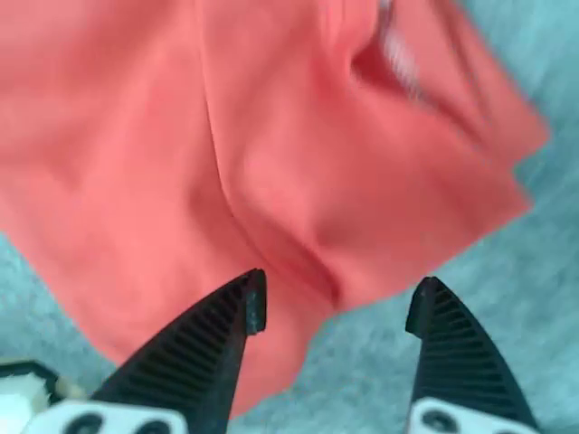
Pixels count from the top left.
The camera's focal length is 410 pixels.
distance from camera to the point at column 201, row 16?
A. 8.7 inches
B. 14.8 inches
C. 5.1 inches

C

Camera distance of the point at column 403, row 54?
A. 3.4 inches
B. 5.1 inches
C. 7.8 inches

B

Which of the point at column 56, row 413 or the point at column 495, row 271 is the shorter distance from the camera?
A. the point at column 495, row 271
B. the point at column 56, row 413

B

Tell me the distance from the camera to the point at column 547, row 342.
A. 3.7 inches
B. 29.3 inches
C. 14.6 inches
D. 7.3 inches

D

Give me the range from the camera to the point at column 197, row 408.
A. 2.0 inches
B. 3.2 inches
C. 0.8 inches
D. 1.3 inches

B

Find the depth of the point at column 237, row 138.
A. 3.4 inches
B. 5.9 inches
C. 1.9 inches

B

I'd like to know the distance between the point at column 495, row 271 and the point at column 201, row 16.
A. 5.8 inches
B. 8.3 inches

A

